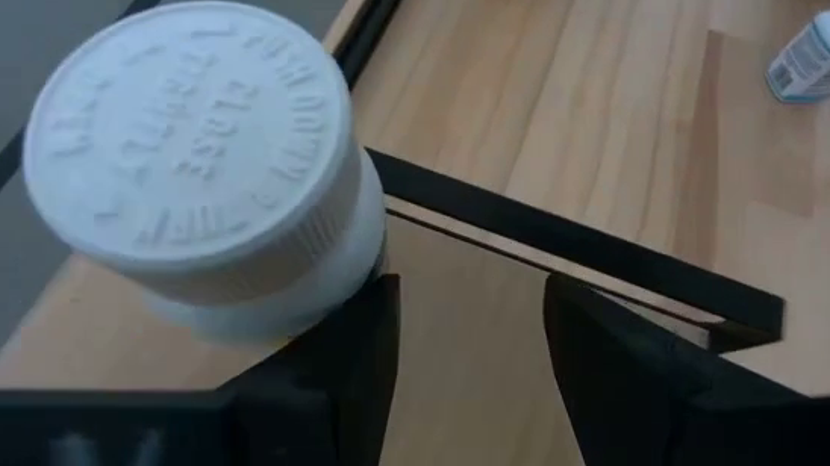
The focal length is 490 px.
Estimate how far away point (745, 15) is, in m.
0.419
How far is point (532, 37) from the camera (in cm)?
39.5
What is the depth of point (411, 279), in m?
0.154
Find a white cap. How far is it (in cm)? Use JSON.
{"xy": [193, 156], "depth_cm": 6.5}
